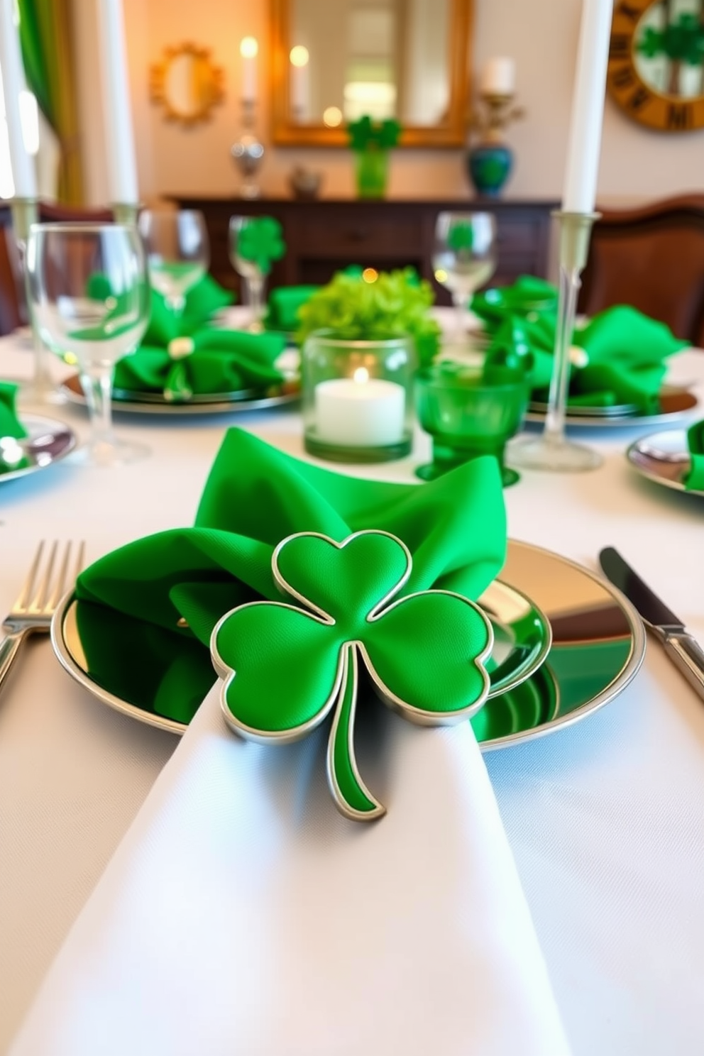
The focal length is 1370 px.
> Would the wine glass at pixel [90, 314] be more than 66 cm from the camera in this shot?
yes
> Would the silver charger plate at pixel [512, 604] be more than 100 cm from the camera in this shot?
no
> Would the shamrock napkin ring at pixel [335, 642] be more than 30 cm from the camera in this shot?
yes
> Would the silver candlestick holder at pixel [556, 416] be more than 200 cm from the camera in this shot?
no
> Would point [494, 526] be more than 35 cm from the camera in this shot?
yes
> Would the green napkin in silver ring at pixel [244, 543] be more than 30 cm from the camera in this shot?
yes
